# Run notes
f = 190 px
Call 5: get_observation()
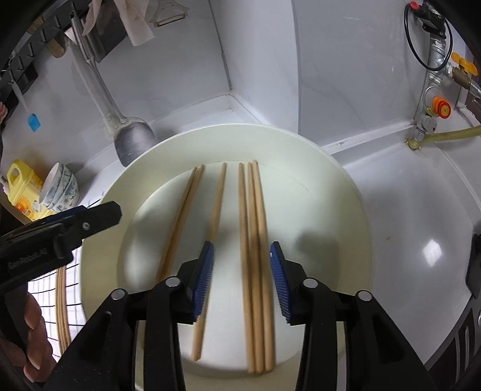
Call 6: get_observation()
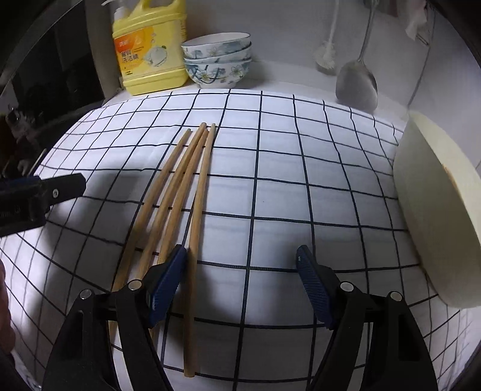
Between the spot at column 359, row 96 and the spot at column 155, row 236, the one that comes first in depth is the spot at column 155, row 236.
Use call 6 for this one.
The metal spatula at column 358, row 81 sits 23 centimeters from the camera.
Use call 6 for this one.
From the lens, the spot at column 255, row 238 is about 13 centimeters away.
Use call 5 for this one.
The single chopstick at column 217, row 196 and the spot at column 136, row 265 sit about 13 centimeters from each other.
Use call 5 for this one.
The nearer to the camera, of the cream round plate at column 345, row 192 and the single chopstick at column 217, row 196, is the cream round plate.
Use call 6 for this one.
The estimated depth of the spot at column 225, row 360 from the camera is 8 centimeters.
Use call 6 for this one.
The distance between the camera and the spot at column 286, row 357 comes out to 8 centimeters.
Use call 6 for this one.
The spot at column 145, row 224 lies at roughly 13 centimeters from the camera.
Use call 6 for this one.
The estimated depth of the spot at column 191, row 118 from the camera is 21 centimeters.
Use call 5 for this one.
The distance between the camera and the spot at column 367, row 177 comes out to 23 centimeters.
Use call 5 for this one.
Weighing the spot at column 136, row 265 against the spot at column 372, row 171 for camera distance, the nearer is the spot at column 136, row 265.
